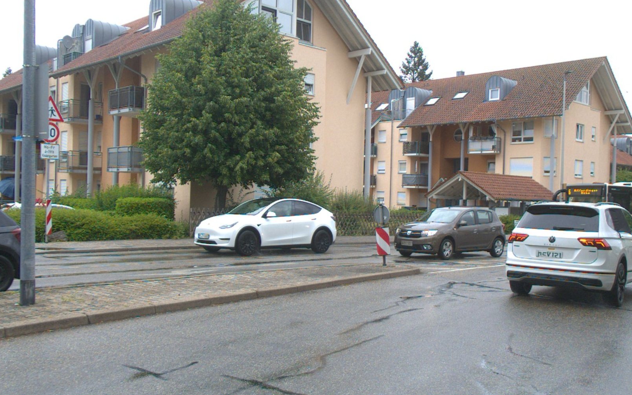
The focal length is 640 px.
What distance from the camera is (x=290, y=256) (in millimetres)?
18177

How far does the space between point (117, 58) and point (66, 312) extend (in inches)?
992

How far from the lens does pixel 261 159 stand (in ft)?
76.8

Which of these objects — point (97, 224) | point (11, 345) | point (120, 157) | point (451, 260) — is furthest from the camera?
point (120, 157)

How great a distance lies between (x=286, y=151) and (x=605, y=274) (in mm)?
15109

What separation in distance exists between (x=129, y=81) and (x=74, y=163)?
255 inches

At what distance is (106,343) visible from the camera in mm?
6386

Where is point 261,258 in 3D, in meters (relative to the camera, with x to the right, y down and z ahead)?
(-1.48, 1.56, 17.23)

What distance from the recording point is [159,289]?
958cm

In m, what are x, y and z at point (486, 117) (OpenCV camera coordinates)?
(13.75, -6.16, 51.38)

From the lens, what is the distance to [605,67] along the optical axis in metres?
51.7

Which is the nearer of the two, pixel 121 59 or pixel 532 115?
pixel 121 59

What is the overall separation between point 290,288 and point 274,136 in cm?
1314

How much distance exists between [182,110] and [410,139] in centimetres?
3725

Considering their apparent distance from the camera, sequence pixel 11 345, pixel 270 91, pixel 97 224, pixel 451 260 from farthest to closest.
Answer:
pixel 270 91 → pixel 97 224 → pixel 451 260 → pixel 11 345

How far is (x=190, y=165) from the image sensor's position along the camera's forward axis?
2308 cm

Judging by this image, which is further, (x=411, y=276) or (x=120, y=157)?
(x=120, y=157)

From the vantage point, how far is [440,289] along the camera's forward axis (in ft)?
38.9

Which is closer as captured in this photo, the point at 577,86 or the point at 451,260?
the point at 451,260

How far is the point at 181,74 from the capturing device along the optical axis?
23.1 meters

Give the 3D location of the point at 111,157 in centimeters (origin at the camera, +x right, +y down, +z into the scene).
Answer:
(-1038, -195, 3228)

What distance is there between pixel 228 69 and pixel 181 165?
3.76m

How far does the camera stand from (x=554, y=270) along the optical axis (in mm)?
10103
